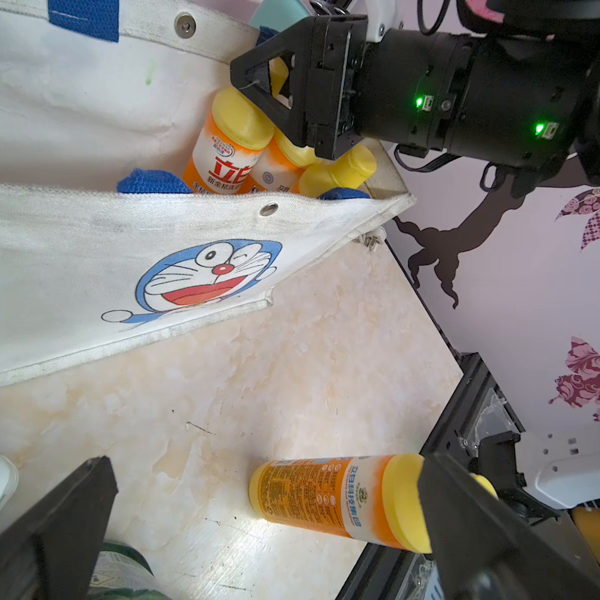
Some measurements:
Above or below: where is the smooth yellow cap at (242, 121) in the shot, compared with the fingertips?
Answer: Above.
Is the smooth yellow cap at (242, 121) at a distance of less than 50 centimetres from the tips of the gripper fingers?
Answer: Yes.
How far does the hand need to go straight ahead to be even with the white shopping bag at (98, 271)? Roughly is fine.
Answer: 4 inches.
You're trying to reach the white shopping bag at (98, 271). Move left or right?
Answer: Left.
